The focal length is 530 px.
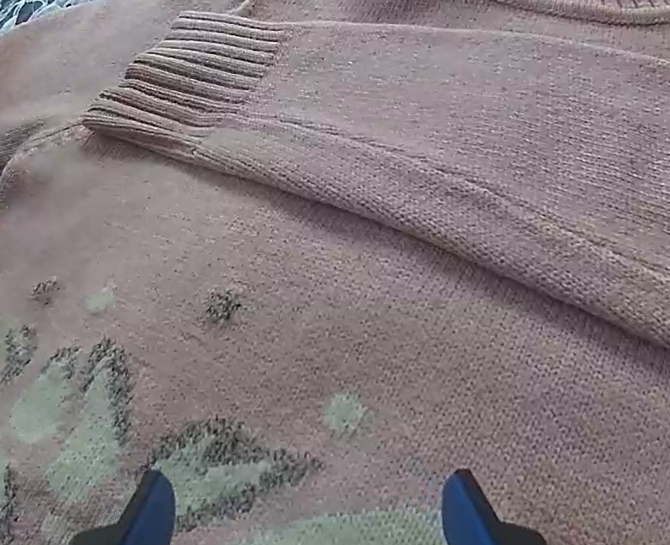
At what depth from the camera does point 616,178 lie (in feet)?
0.55

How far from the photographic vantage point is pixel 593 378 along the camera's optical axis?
0.14 metres

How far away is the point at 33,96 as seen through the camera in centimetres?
27.7

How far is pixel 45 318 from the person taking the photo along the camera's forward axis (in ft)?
0.64

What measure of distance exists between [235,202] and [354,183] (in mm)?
49

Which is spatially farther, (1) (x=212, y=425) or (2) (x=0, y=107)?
(2) (x=0, y=107)

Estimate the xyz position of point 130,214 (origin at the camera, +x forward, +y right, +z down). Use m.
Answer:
(0.215, -0.087, -0.027)

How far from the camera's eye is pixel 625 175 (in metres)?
0.17

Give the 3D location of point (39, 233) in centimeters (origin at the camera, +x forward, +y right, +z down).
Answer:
(21.9, -13.7, -2.3)

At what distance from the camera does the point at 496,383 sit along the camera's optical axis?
0.14 m

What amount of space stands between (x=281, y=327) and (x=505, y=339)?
0.07 meters

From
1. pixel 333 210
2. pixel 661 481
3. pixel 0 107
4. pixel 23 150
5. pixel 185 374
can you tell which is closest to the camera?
pixel 661 481

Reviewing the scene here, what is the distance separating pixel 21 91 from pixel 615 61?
333 mm

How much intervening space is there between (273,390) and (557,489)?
90mm

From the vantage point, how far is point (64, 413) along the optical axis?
167 mm

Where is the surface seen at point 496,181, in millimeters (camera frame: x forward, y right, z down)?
(176, 56, -33)

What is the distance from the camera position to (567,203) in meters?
0.17

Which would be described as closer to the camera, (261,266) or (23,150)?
(261,266)

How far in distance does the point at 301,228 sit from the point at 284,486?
0.09m

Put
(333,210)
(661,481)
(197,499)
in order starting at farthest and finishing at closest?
(333,210)
(197,499)
(661,481)

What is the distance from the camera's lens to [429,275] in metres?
0.17

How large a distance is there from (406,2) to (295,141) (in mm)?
109
